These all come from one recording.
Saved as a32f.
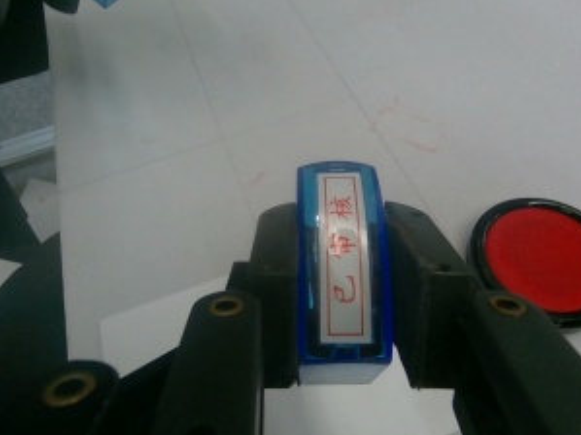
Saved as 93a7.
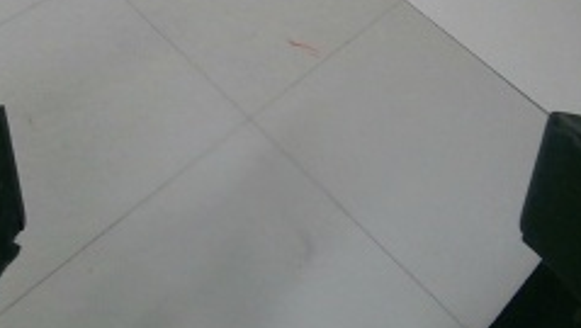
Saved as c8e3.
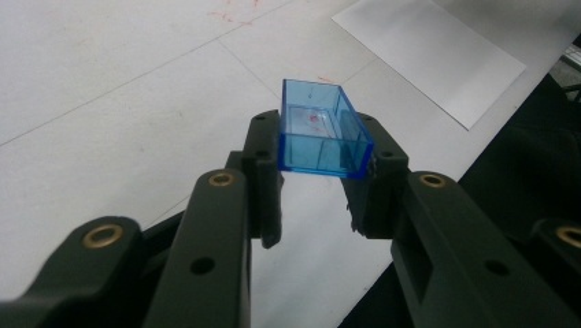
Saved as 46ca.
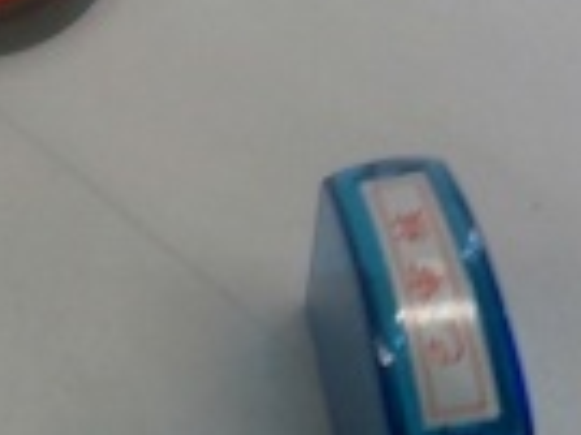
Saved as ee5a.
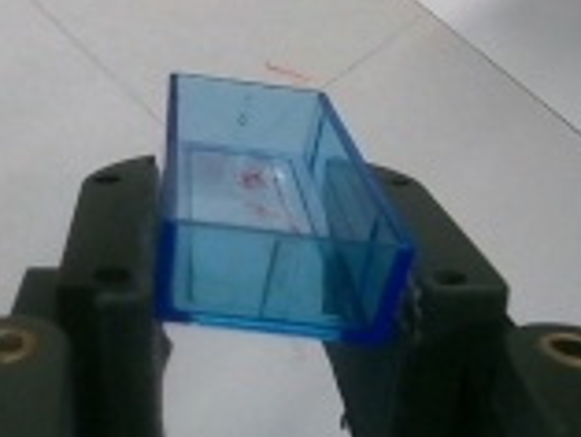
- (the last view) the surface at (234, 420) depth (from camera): 17.3 centimeters.
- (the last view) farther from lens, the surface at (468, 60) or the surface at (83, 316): The surface at (468, 60).
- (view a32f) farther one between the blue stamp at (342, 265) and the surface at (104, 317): The surface at (104, 317).
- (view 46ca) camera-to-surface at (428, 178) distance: 14.7 centimeters.
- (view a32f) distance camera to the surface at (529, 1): 32.1 centimeters.
